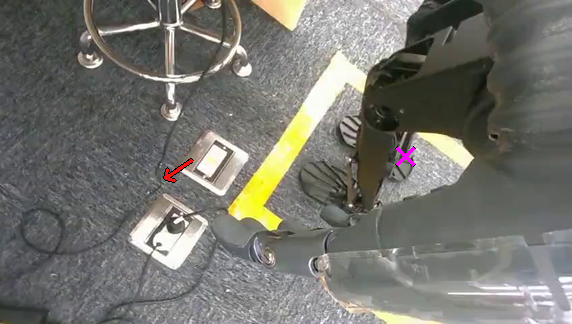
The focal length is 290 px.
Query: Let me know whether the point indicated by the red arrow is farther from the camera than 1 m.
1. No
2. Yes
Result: 1. No
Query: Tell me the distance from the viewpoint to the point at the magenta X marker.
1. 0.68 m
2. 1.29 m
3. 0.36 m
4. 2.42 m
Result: 1. 0.68 m
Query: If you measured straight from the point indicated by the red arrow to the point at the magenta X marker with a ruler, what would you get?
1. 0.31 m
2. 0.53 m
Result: 2. 0.53 m
